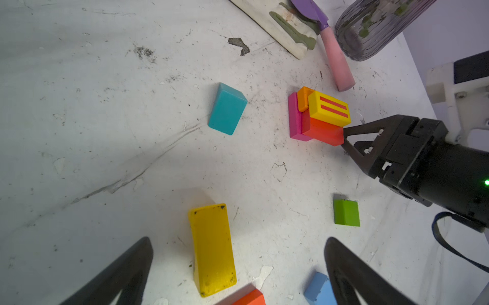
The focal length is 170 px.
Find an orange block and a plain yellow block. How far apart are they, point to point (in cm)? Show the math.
Orange block: at (303, 99), depth ≈ 22.2 cm
Plain yellow block: at (211, 248), depth ≈ 13.3 cm
Offset in the image plane ≈ 16.8 cm
Depth offset = 22.2 - 13.3 = 8.9 cm
Straight-line distance = √(offset in the image plane² + depth offset²) = √(16.8² + 8.9²) = 19.0 cm
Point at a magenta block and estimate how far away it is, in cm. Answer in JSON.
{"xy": [295, 119], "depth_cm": 22.9}
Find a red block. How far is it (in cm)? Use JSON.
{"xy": [323, 132], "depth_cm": 21.9}
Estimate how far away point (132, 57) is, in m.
0.174
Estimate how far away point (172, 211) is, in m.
0.154
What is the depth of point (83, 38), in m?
0.161
